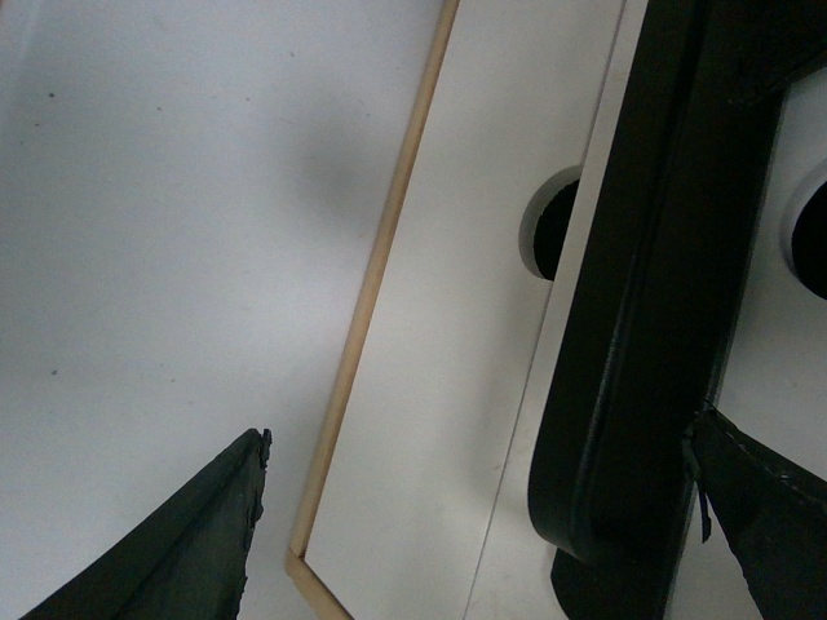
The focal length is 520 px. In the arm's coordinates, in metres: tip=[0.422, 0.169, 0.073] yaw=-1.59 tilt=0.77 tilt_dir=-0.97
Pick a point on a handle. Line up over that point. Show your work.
Handle: at (635, 324)
Where the gripper would land: (200, 332)
Gap right in the picture: about 0.035 m
Gap up in the picture: about 0.021 m
Picture right, in the arm's axes = (cos(yaw), sin(yaw)) = (cos(-1.59), sin(-1.59)) = (-0.019, -1.000)
Picture up, in the arm's axes = (-sin(yaw), cos(yaw)) = (1.000, -0.019)
Move = gap right * picture right + gap up * picture up = 0.035 * (-0.019, -1.000) + 0.021 * (1.000, -0.019) = (0.020, -0.035) m
New position = tip + move = (0.422, 0.169) + (0.020, -0.035) = (0.442, 0.134) m
Distance to move = sqrt(0.020^2 + (-0.035)^2) = 0.040 m
Lined up already (within 0.02 m)? 0.040 >= 0.02, so no
